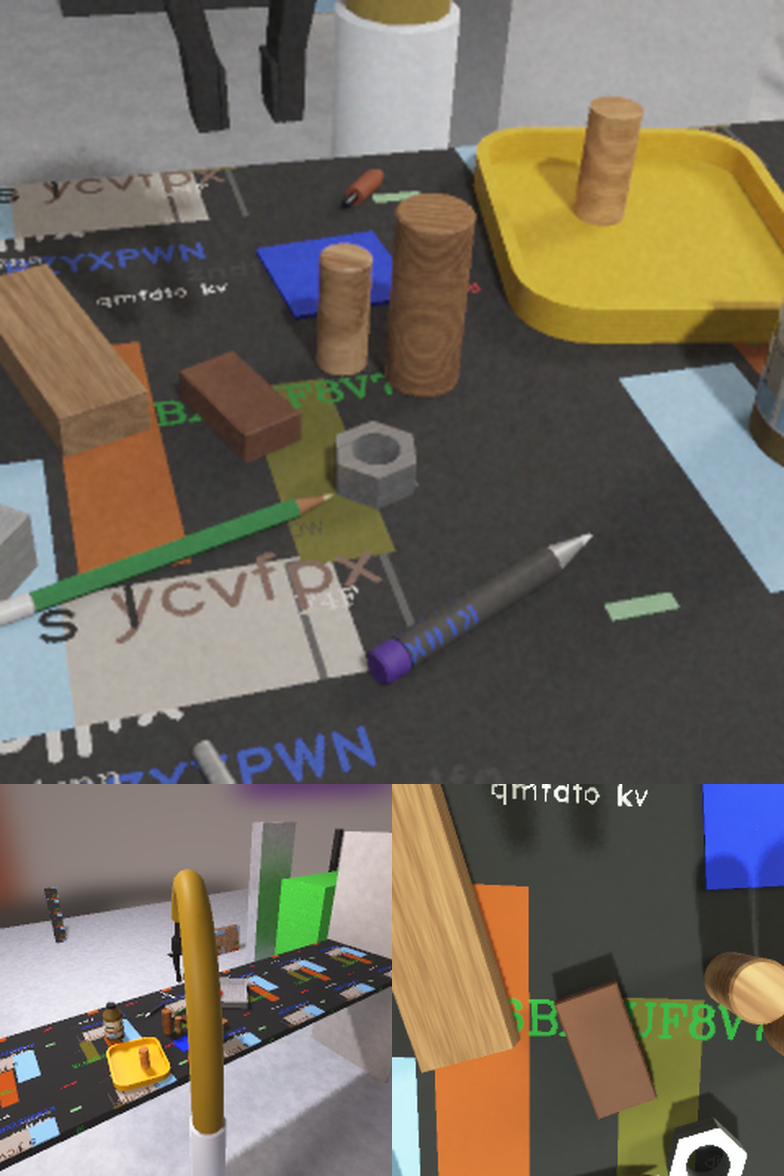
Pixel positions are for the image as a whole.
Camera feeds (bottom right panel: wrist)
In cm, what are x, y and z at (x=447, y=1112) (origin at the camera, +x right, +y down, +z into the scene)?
(-6.4, 6.1, 27.8)

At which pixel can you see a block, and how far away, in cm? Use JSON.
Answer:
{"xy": [606, 1049], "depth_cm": 25.6}

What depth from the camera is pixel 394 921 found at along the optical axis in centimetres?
24.9

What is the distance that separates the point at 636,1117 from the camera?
0.902 ft

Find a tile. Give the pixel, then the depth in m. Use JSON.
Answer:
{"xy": [779, 804], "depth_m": 0.258}

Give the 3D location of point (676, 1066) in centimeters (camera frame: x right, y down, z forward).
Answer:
(4.1, 4.0, 27.2)

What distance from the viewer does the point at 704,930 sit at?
10.49 inches

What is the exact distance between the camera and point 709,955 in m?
0.267

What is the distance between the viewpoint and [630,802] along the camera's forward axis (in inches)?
10.37

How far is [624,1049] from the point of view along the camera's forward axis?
25.6cm

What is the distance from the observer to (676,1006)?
270 millimetres

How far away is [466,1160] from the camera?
279 mm
